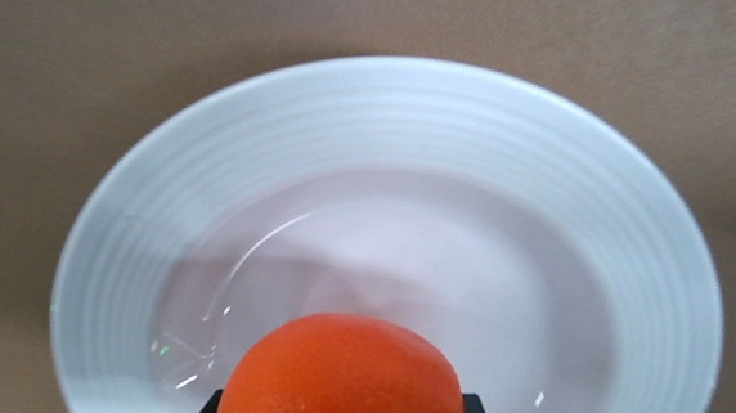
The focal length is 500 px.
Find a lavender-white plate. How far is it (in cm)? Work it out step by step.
Location: (632, 250)
Edge pixels: (62, 255), (717, 282)
Span in the image = √((717 − 62)² + (282 − 255)²) = 656 px
Real span ≈ 20.1 cm
Depth = focal length × real span / span in the image = 500 × 20.1 / 656 = 15.3 cm
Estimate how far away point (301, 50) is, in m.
0.149
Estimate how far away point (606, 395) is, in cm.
18.9
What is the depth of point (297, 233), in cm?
16.6
